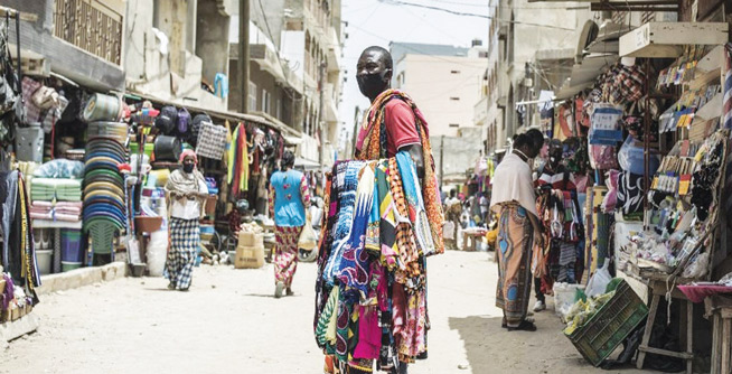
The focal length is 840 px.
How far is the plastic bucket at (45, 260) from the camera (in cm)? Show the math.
Edges: (44, 249), (44, 274)
Real size ~ 33.2 cm
Size in pixels = 274 - 249 = 25 px
Depth = focal length * real size / size in pixels = 840 * 33.2 / 25 = 1115.5 cm
